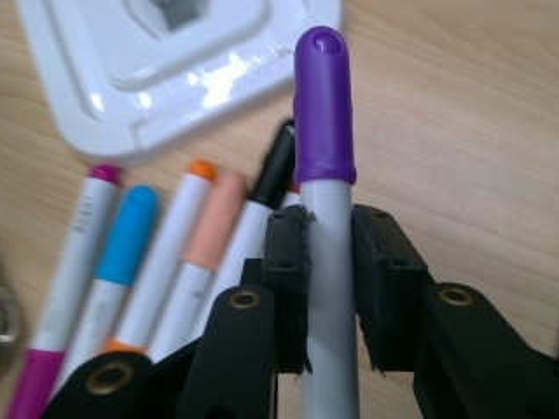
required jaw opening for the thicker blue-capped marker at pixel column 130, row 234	1.7 cm
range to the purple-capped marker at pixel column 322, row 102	10.0 cm
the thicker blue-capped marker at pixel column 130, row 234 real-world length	4.6 cm
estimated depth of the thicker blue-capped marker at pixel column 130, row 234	17.7 cm
